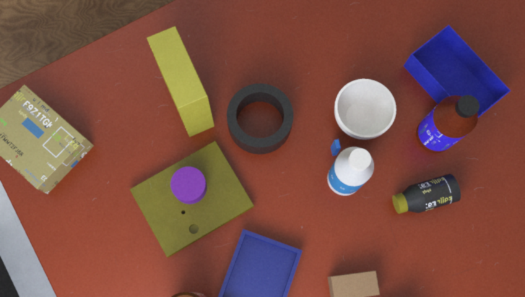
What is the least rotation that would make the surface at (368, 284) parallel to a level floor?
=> 0 deg
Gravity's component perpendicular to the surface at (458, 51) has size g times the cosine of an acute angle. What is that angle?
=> 90 deg
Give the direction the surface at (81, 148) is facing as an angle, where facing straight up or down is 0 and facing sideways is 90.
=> 90 deg
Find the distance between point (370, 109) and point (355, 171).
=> 7 inches
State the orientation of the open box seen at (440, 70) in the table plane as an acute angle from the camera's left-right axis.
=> 51 deg
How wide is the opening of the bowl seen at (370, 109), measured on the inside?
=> 4 inches
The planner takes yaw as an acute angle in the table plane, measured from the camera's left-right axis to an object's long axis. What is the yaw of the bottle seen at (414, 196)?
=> 16 deg
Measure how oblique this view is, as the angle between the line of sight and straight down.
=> 14 deg
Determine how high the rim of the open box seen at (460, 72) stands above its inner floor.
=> 2 inches
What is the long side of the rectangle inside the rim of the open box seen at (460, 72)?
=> 6 inches
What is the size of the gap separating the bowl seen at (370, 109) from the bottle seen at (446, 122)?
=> 2 inches
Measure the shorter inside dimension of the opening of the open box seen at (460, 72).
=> 3 inches
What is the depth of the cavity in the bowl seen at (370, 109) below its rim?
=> 2 inches
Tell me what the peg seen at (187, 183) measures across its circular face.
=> 2 inches
